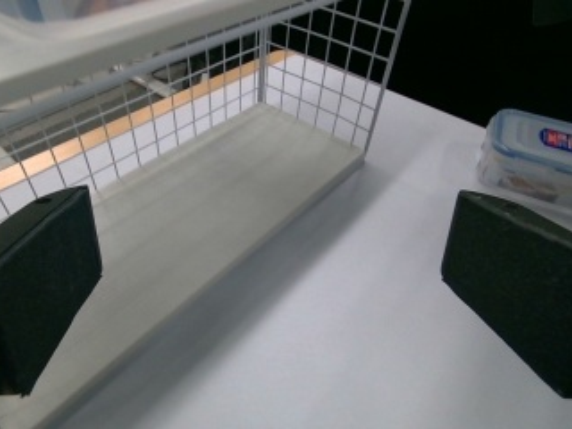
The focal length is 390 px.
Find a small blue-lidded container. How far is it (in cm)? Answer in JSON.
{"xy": [549, 161], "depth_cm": 36.0}
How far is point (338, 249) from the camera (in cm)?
34.1
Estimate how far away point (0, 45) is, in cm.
14.4
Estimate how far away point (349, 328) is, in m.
0.289
